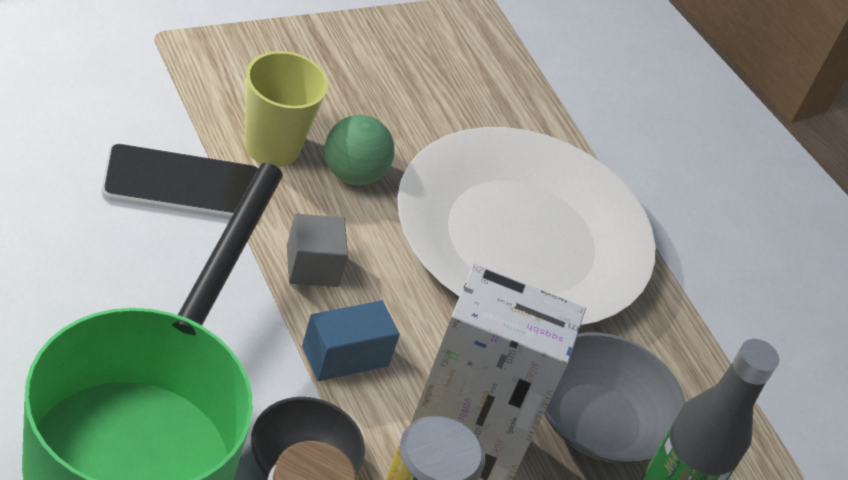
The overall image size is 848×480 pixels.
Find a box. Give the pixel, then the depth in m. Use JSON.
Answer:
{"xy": [501, 364], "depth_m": 1.255}

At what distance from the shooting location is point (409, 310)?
1467 mm

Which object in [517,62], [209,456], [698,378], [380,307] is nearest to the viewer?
[209,456]

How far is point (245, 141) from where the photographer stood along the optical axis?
1548mm

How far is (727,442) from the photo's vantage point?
1.25 metres

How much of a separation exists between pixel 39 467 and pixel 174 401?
16.3 cm

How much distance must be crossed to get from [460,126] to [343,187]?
162 millimetres

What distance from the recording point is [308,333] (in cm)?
138.9

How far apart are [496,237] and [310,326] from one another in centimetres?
24.6

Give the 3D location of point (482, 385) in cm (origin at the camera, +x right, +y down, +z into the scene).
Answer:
(4.6, 11.4, 127.8)

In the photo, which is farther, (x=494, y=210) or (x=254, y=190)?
(x=494, y=210)

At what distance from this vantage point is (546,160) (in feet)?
5.31

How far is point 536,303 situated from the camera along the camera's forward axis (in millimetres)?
1265

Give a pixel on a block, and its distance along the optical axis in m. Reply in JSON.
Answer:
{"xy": [350, 340], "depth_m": 1.366}

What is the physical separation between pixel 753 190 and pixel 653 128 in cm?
12.3

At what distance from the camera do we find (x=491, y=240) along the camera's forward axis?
1543 mm

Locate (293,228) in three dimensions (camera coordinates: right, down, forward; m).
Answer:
(-0.116, -0.010, 1.452)

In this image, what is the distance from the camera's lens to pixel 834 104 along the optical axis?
3205mm

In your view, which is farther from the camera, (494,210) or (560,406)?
(494,210)
